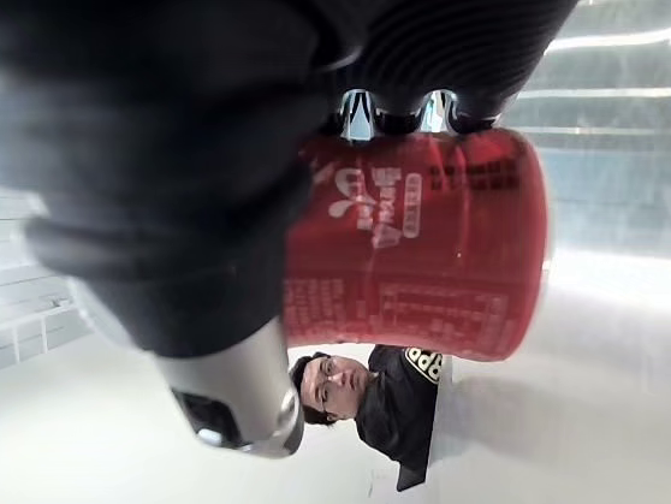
**What depth would a depth sensor at the camera report for the spot at pixel (375,122)? Use cm. Number only.**
10.6

**Tell me by how much the spot at pixel (102,473) is farther from the camera than the spot at pixel (313,319). Use cm. Number only.**
124.1

**Tell me how much more distant the spot at pixel (107,493) is than the spot at pixel (397,66). Use cm. Number only.**
118.2

**Farther one, the spot at pixel (22,462) or the spot at pixel (355,232)?**
spot at pixel (22,462)

